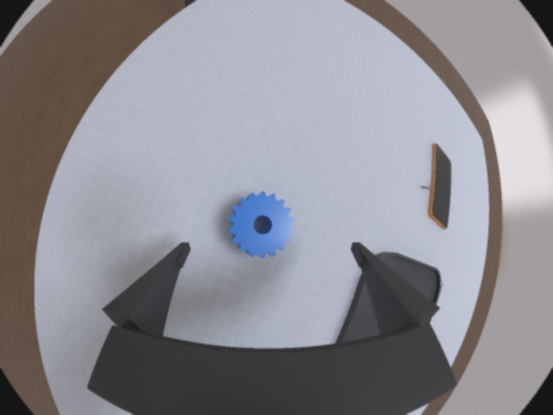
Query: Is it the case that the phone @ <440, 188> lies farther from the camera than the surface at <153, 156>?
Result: yes
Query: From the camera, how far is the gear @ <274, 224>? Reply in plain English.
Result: That's 15.0 centimetres.
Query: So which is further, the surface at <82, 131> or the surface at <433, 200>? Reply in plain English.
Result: The more distant is the surface at <433, 200>.
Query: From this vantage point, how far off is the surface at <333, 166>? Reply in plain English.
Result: About 19.7 centimetres from the camera.
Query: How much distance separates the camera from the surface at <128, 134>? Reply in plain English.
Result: Around 14.2 centimetres.
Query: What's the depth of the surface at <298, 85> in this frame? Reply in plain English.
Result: The camera is 19.7 centimetres from the surface at <298, 85>.
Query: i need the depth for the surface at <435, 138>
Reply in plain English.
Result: Its depth is about 27.5 centimetres.
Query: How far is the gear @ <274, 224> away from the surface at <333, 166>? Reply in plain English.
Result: Straight line: 9.4 centimetres.
